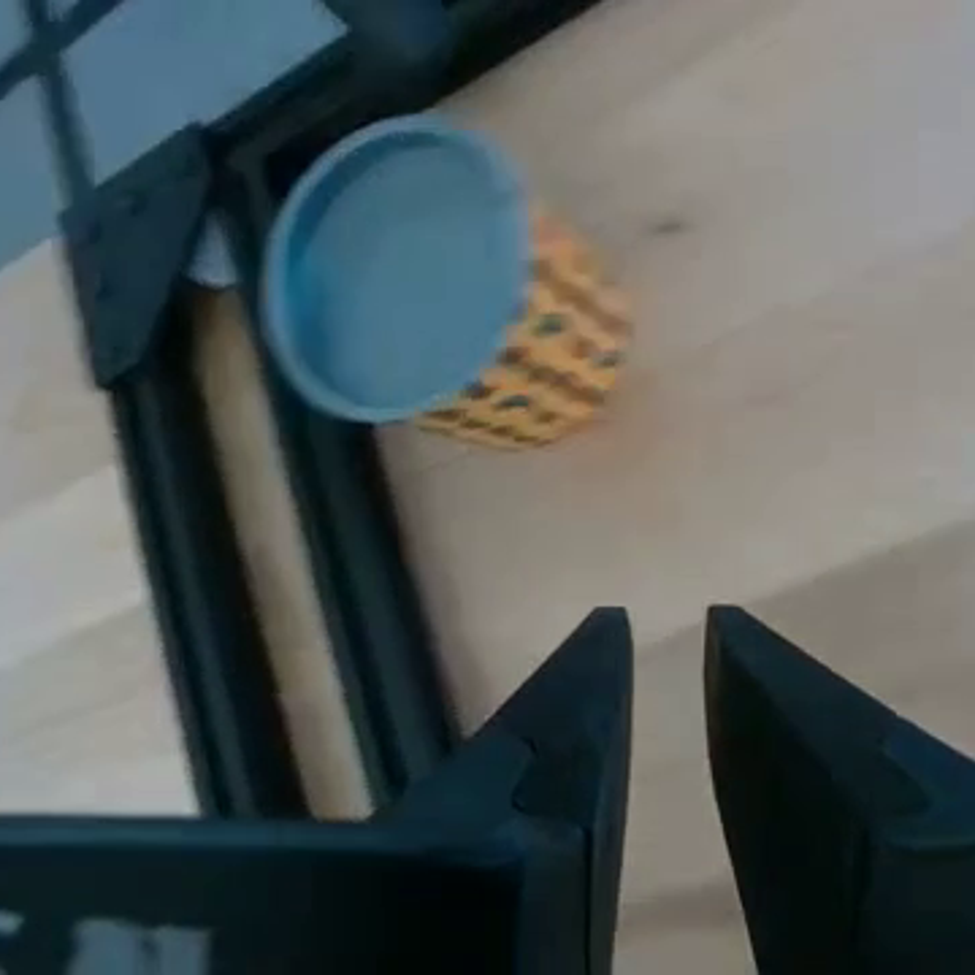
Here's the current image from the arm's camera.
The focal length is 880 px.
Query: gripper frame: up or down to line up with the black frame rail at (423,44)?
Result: up
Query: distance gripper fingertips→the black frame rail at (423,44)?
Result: 18.3 cm
